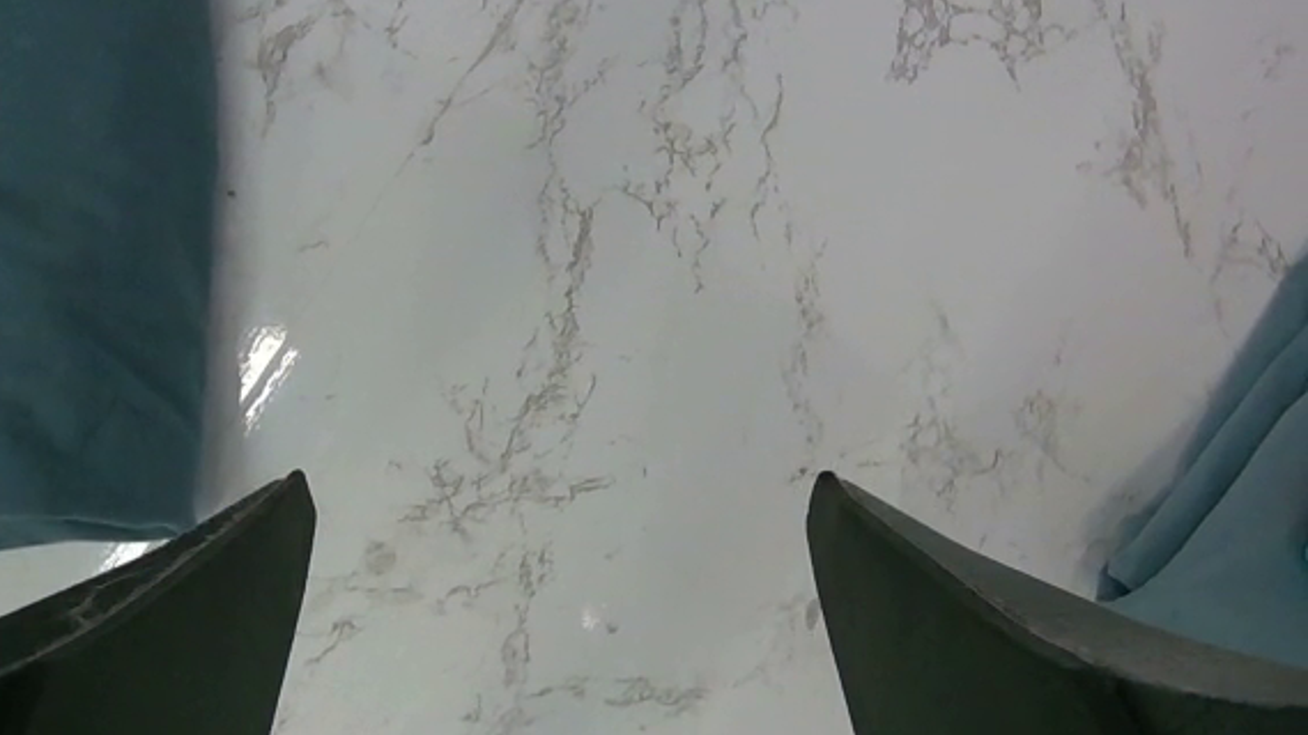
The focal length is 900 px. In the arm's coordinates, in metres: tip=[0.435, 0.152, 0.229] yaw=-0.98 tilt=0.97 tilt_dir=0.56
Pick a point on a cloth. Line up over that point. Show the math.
Cloth: pixel (28, 65)
Where the gripper would land: (545, 487)
Gap right in the image ≈ -0.181 m
Gap up in the image ≈ 0.150 m
Image right, in the arm's axes = (cos(yaw), sin(yaw)) = (cos(-0.98), sin(-0.98)) = (0.557, -0.830)
Image up, in the arm's axes = (-sin(yaw), cos(yaw)) = (0.830, 0.557)
Move = gap right × image right + gap up × image up = -0.181 × (0.557, -0.830) + 0.150 × (0.830, 0.557) = (0.024, 0.234) m
Target = tip + move = (0.435, 0.152) + (0.024, 0.234) = (0.459, 0.386) m
Length of the move = √(0.024² + 0.234²) = 0.235 m
Lined up already (within 0.02 m)? 0.235 ≥ 0.02, so no
